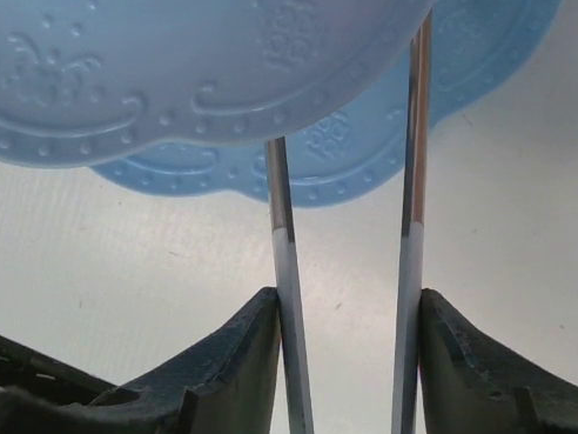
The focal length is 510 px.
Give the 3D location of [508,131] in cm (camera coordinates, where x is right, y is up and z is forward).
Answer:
(9.6, 3.8, 21.3)

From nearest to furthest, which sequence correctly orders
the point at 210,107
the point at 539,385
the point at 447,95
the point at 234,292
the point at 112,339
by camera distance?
the point at 539,385 → the point at 210,107 → the point at 447,95 → the point at 234,292 → the point at 112,339

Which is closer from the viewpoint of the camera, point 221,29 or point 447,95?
point 221,29

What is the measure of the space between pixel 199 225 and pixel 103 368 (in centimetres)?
10.6

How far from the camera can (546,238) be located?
8.66 inches

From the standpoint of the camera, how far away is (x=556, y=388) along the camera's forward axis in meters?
0.073

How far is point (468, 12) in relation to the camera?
0.650 feet

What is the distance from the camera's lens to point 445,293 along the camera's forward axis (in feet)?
0.780

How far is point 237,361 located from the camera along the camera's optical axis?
0.301ft

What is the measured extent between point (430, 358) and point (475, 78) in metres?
0.129

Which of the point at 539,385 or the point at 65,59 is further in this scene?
the point at 65,59

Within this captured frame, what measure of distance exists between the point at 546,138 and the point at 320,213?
0.352ft

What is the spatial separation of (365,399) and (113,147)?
19.5 cm

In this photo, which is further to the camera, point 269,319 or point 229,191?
point 229,191

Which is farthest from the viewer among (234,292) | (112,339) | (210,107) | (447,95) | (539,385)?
(112,339)

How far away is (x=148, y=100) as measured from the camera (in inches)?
4.98

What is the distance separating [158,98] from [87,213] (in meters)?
0.162

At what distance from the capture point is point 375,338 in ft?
0.826

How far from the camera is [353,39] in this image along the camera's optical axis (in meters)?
0.111

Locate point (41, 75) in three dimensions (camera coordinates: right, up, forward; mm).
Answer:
(-60, 34, 134)

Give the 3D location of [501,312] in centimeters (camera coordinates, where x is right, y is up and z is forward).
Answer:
(10.3, -4.6, 23.4)

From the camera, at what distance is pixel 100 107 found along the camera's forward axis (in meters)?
0.129

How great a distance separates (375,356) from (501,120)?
0.429 feet
